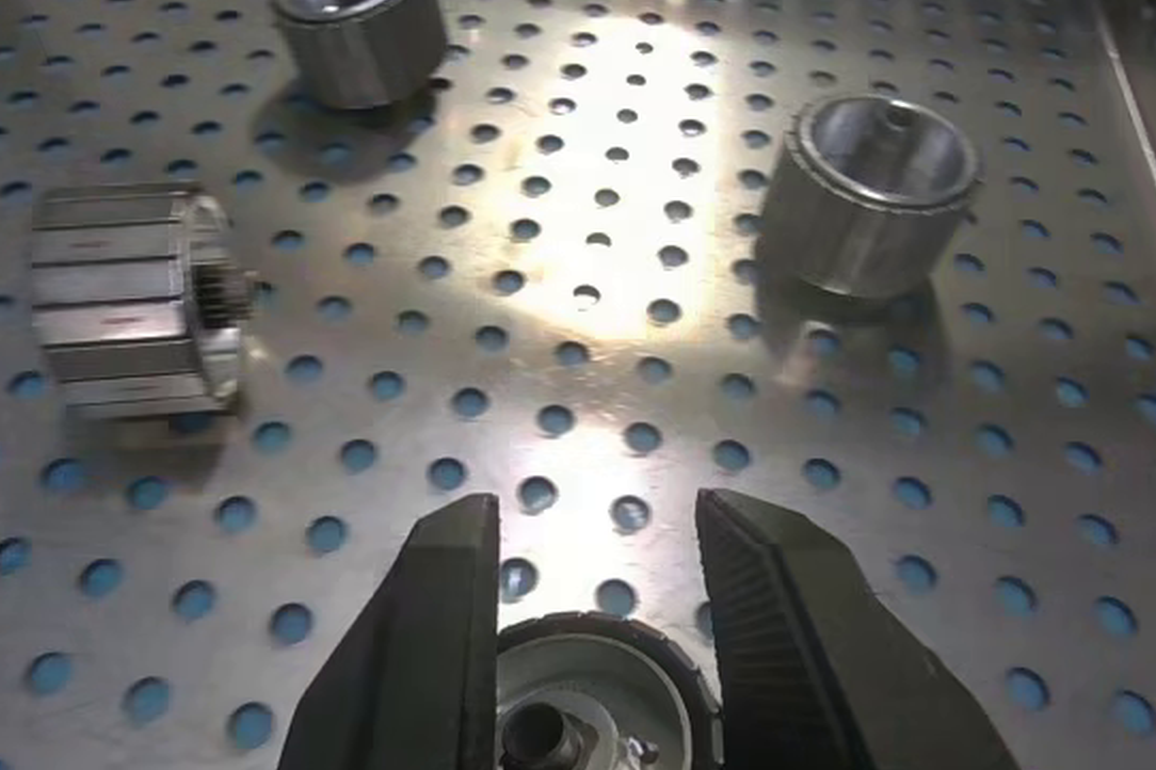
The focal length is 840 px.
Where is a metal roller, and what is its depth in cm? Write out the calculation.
Position in the image: (877, 175)
Opposite edges: (841, 294), (900, 100)
Size in pixels = √((900 − 841)² + (294 − 100)²) = 203 px
Physical size ≈ 3.9 cm
Depth = focal length × physical size ÷ size in pixels = 840 × 3.9 ÷ 203 = 16.1 cm
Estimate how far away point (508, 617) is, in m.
0.130
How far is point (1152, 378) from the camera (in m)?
0.161
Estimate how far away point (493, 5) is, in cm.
22.9
